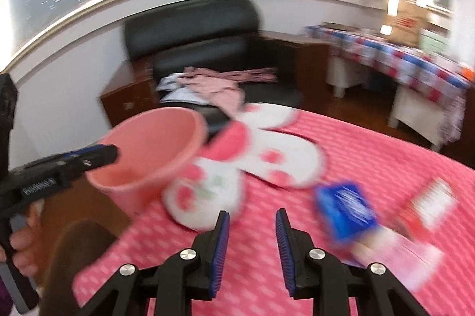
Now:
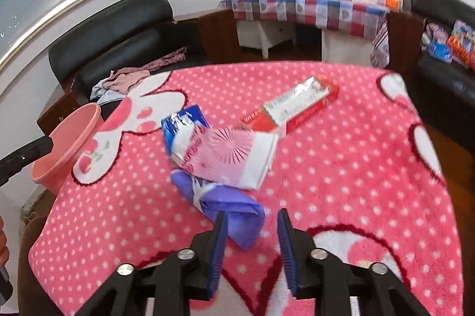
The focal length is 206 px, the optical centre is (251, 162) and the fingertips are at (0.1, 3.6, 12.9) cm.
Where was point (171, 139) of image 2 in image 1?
[344, 224]
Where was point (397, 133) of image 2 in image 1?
out of view
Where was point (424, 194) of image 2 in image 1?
out of view
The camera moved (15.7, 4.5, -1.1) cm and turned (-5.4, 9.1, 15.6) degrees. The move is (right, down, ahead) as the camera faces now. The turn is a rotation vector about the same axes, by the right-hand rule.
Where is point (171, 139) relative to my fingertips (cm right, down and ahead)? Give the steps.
In image 1: (344, 224)
Lens distortion: too large to triangulate
Depth ≈ 21.6 cm
Right of the camera ≈ -8.9 cm
Down from the camera ≈ -2.6 cm
Offset = (right, down, depth) - fingertips = (-8.9, -2.6, 21.6) - (0.1, 3.6, 12.9) = (-9.0, -6.2, 8.7) cm
Between the fingers? no
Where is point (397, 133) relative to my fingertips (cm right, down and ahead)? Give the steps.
In image 1: out of view, so can't triangulate
Depth ≈ 19.2 cm
Right of the camera ≈ 16.7 cm
Down from the camera ≈ -3.4 cm
Offset = (right, down, depth) - fingertips = (16.7, -3.4, 19.2) - (0.1, 3.6, 12.9) = (16.6, -7.0, 6.3) cm
Between the fingers? no
